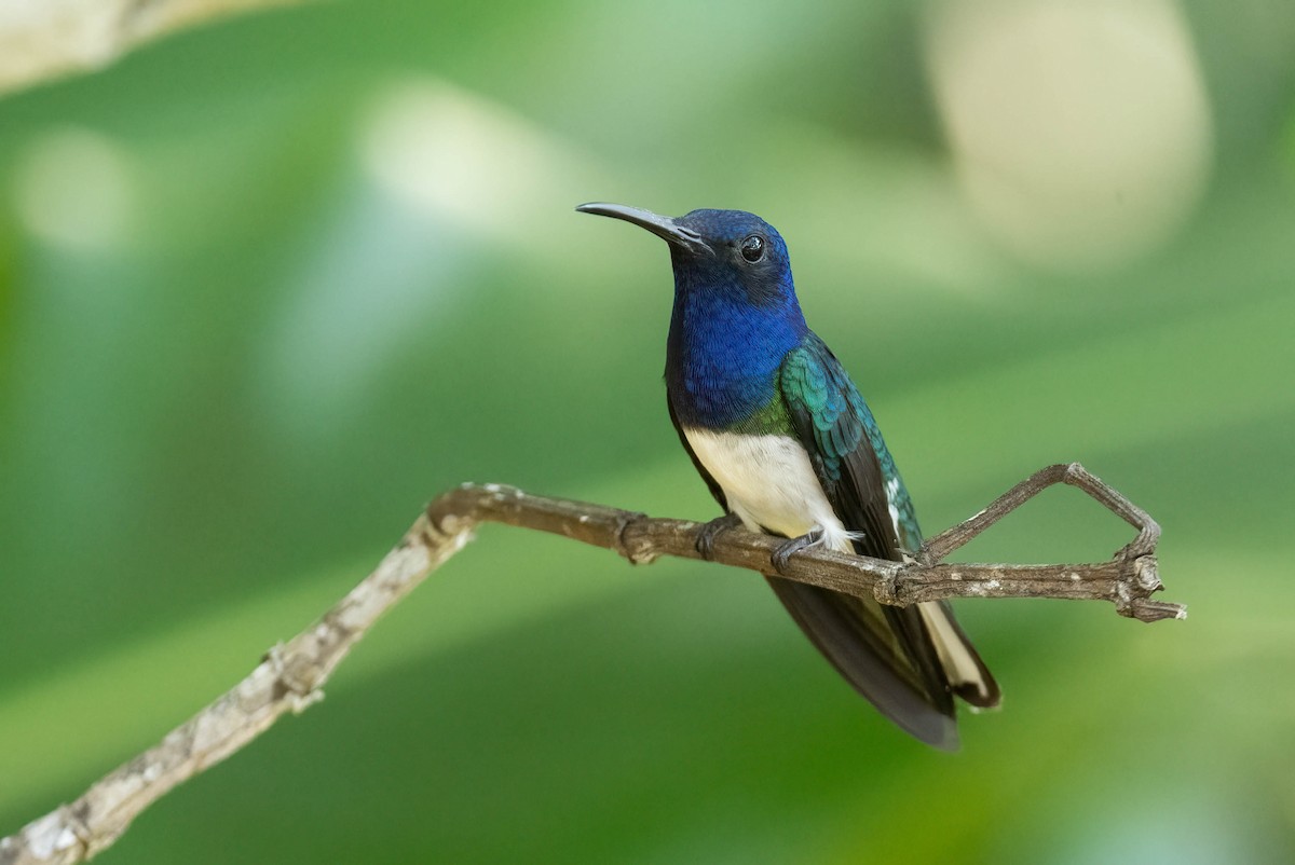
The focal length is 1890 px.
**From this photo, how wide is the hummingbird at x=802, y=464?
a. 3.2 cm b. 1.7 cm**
a

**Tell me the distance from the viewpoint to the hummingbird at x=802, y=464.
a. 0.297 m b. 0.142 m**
a

